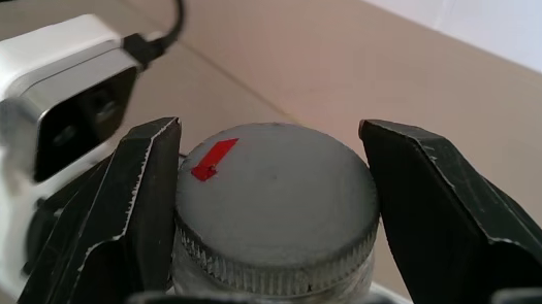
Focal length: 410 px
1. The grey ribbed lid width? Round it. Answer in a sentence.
The estimated width of the grey ribbed lid is 4cm.
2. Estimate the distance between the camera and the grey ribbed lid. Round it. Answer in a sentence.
The distance from the camera to the grey ribbed lid is 9cm.
